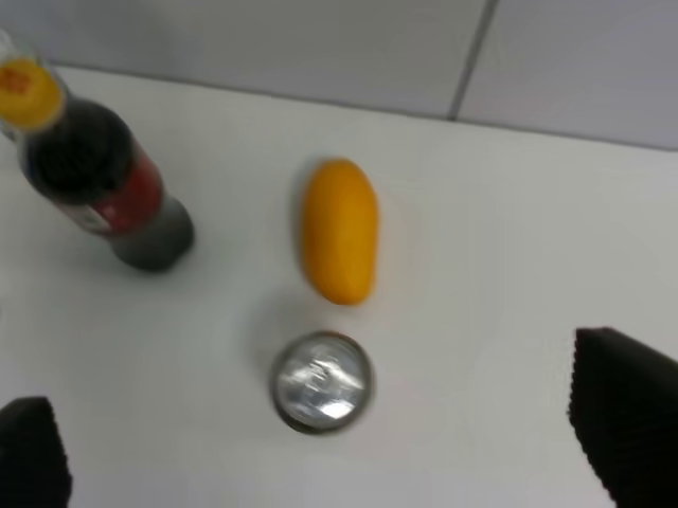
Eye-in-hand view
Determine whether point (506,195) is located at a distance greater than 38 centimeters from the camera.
Yes.
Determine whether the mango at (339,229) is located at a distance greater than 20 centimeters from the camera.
Yes.
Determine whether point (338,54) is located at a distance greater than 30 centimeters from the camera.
Yes.
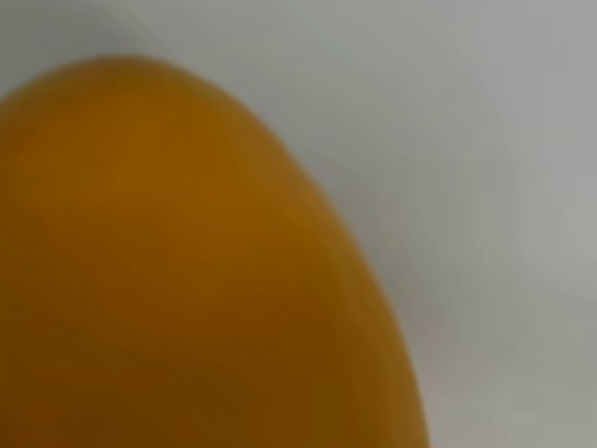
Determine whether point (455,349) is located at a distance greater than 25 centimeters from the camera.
No.
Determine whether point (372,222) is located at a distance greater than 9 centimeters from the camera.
Yes.
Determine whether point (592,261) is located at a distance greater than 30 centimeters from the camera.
No.
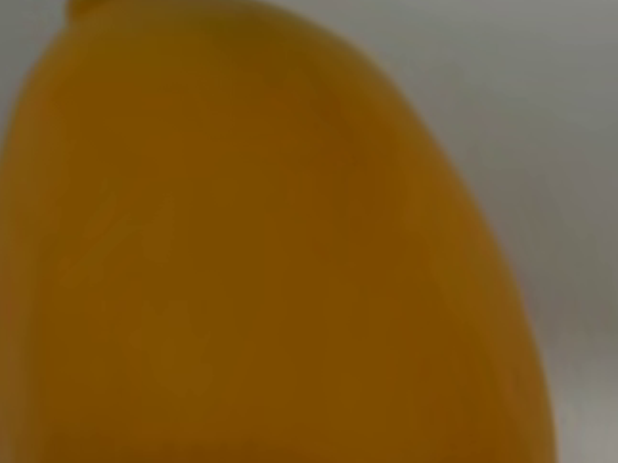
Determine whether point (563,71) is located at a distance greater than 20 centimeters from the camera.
No.
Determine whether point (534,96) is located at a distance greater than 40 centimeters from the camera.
No.
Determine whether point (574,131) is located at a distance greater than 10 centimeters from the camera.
Yes.
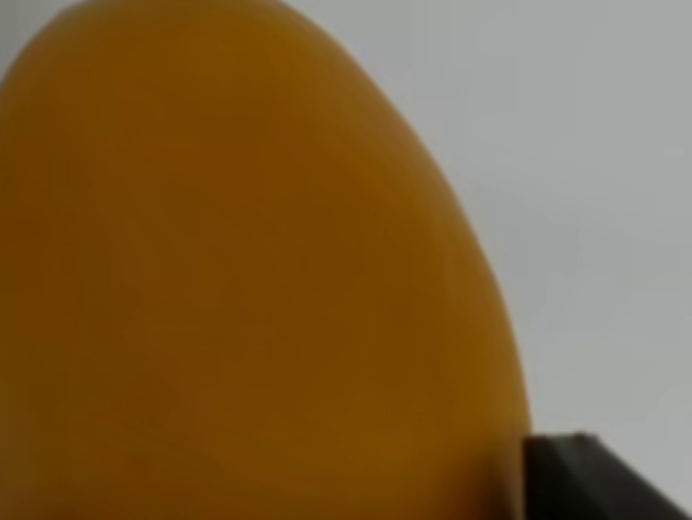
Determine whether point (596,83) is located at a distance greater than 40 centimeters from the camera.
No.
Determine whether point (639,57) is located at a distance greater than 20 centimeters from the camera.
Yes.
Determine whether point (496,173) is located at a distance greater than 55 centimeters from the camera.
No.
